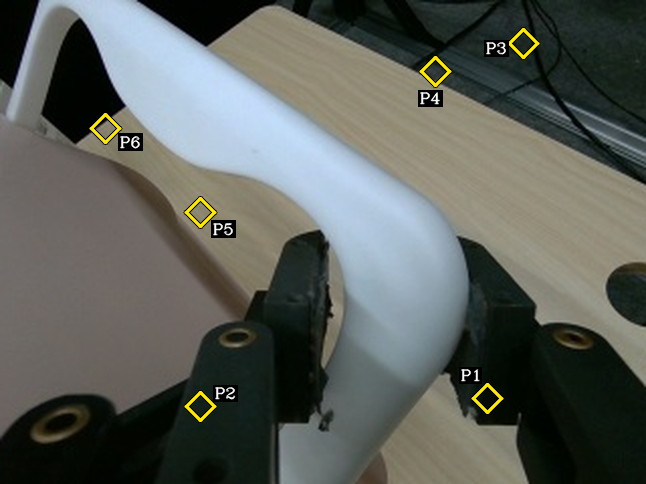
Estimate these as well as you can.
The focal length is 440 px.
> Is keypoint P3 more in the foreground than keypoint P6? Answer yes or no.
no
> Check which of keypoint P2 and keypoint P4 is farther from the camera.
keypoint P4
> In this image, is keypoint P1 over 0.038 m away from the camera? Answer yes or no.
yes
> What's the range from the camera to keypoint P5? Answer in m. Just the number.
0.430
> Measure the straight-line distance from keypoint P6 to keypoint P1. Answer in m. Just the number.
0.567
